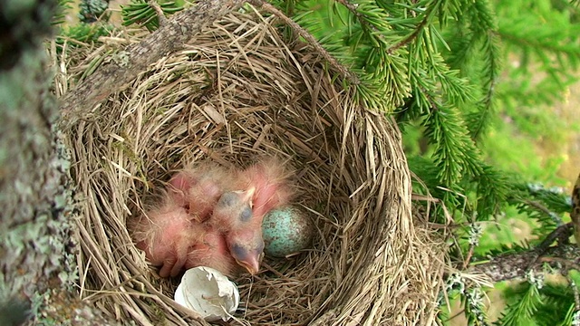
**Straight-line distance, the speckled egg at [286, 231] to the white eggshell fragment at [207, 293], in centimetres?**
Approximately 5.3 cm

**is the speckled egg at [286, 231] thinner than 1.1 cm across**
No

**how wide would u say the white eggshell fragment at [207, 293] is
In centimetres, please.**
Approximately 2.1 cm

